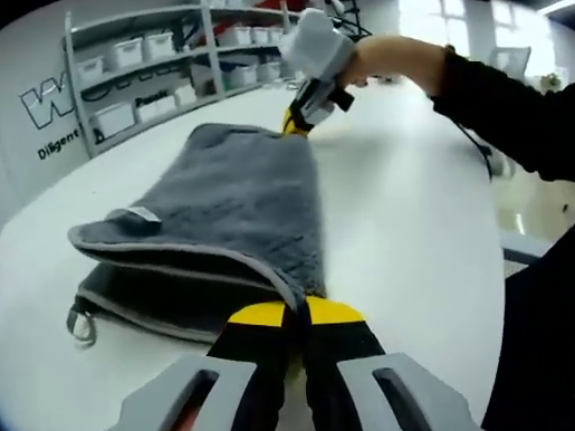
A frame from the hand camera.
[request] Say which is more distant from the camera: the grey fluffy towel at (232, 207) or the white table at (411, 240).
[reply] grey fluffy towel
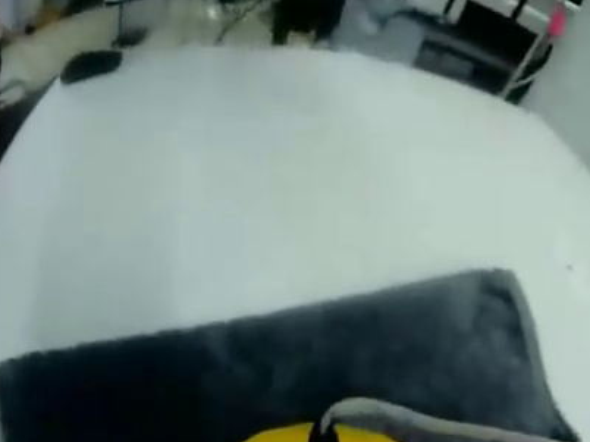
[request] Say which is more distant from the camera: the spot at (442, 267) or the dark grey towel at (191, 373).
[reply] spot at (442, 267)
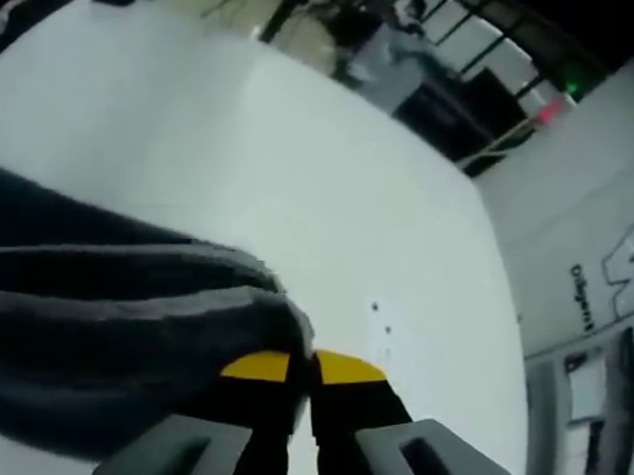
[request] Say which is more distant from the camera: the white table at (251, 193) or the spot at (302, 42).
[reply] spot at (302, 42)
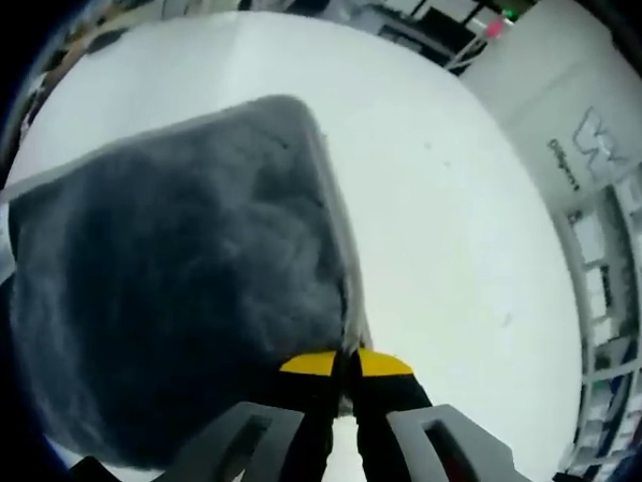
[request] Say which is more distant from the camera: the spot at (200, 117) or the spot at (198, 285).
[reply] spot at (200, 117)
